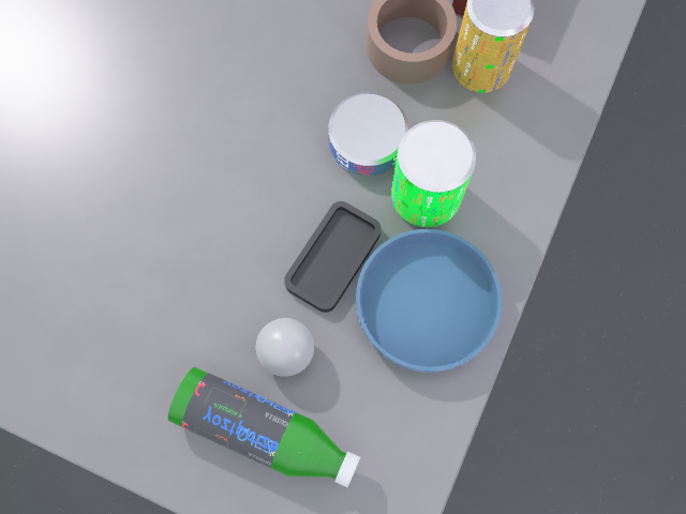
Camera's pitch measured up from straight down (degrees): 17
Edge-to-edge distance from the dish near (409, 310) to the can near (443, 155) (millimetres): 11
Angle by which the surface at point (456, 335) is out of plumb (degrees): 90
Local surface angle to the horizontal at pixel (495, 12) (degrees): 0
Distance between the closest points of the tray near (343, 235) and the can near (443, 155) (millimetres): 25
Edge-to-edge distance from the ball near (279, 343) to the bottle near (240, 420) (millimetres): 24
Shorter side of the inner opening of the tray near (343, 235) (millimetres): 46
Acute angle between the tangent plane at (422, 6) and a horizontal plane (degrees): 90
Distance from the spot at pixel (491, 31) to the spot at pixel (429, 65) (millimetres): 102
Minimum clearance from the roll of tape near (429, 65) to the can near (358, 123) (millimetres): 36
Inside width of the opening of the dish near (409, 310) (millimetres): 137
